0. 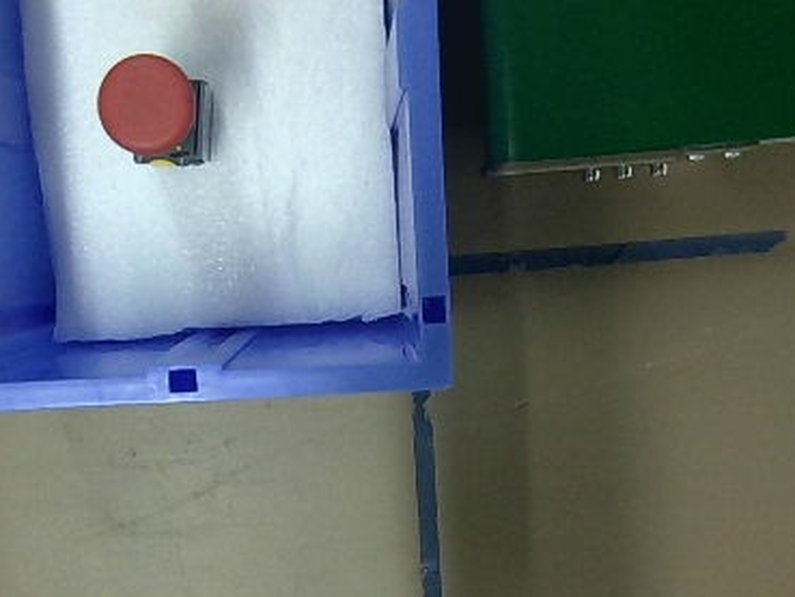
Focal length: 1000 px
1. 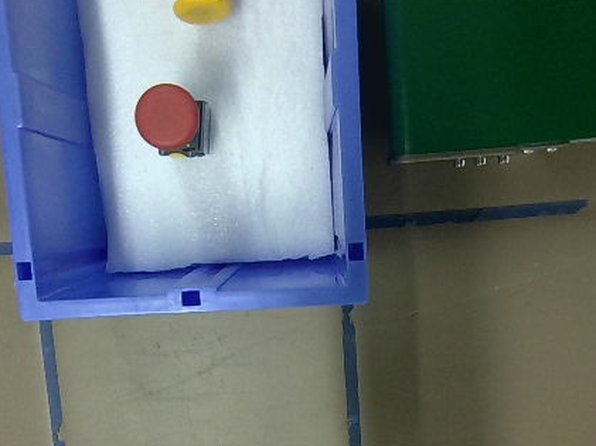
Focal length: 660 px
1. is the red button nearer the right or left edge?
left
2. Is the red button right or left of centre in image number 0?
left
